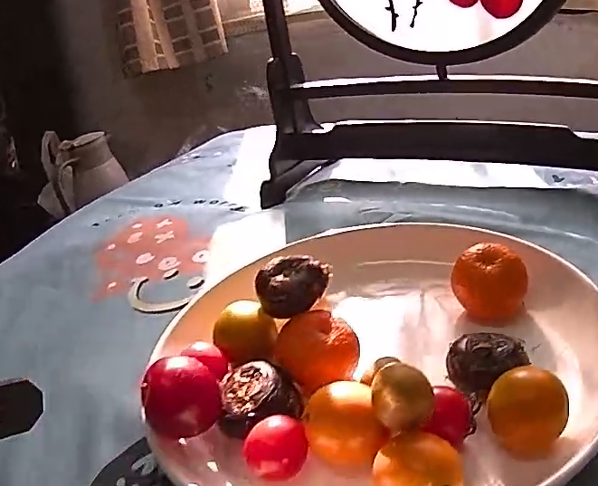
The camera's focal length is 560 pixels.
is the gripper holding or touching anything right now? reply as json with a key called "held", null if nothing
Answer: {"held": null}
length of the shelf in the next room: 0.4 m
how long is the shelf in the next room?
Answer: 0.4 m
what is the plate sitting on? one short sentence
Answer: the plate is on a table covered with a blue cloth.
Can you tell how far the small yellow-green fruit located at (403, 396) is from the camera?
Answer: 0.212 metres
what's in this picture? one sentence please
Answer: a sunlit table with a blue cloth holds a pale plate of red, orange, yellowish and dark wrinkled fruits, with a dark framed stand behind it.
